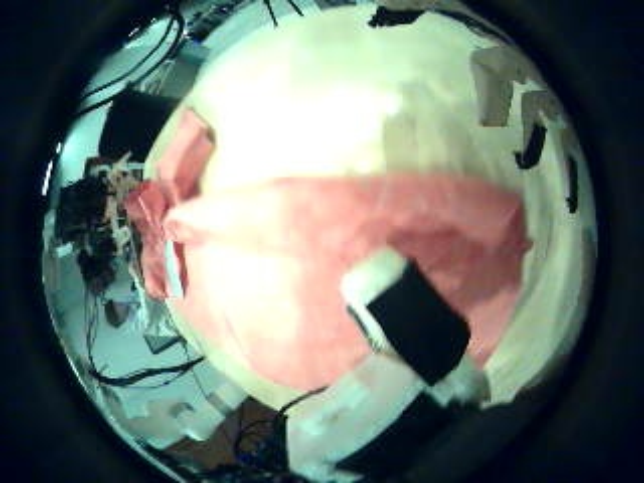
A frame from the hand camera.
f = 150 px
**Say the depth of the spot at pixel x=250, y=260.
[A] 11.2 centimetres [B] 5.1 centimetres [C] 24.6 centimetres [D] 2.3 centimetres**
[A]

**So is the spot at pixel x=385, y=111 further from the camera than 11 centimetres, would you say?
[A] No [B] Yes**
[A]

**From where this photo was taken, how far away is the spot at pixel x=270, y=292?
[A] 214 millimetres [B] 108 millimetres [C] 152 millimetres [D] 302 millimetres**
[B]

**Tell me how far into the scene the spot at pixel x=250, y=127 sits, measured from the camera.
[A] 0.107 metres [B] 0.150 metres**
[A]

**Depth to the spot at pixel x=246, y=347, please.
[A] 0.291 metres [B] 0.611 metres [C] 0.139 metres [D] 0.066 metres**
[C]

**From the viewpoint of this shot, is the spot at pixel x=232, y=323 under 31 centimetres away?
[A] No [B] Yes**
[B]

